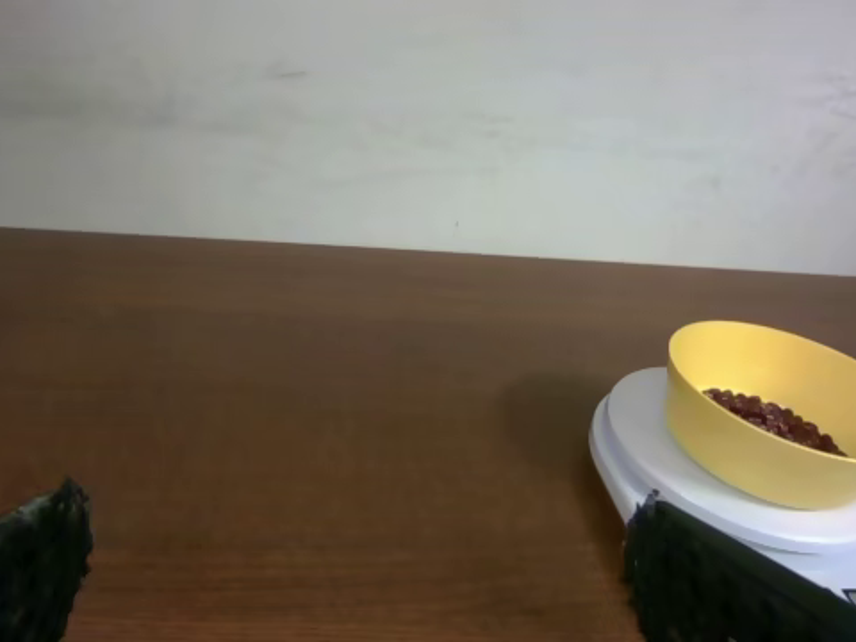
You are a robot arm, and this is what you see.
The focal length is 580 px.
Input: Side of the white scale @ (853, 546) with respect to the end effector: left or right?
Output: The answer is right.
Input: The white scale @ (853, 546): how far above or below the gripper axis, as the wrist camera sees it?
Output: Move 151 mm down.
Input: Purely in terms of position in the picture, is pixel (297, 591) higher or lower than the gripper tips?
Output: Pixel (297, 591) is lower in the picture.
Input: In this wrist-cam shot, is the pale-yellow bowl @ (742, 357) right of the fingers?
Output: Yep
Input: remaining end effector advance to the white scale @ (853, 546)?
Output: 134 mm or so.
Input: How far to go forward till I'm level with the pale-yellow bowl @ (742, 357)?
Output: About 237 mm, forward only.
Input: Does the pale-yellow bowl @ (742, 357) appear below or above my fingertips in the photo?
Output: In the photo, the pale-yellow bowl @ (742, 357) is above the fingertips.
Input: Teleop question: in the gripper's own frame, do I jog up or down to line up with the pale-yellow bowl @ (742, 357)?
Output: It's down in the gripper's frame.
